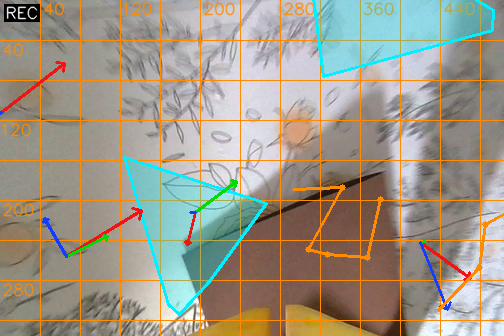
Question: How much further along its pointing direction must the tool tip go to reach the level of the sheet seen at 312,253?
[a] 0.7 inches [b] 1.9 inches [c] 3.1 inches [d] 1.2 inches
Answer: [b]

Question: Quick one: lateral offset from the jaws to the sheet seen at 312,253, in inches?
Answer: Right: 0.6 inches

